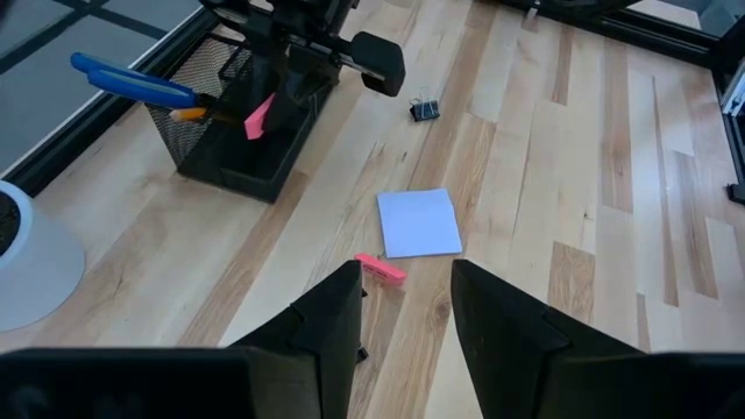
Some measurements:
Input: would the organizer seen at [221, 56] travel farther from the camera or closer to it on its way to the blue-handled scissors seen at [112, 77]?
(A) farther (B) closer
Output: B
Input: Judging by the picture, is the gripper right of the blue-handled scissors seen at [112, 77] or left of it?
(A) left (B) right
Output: B
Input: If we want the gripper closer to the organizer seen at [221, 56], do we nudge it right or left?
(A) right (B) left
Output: B
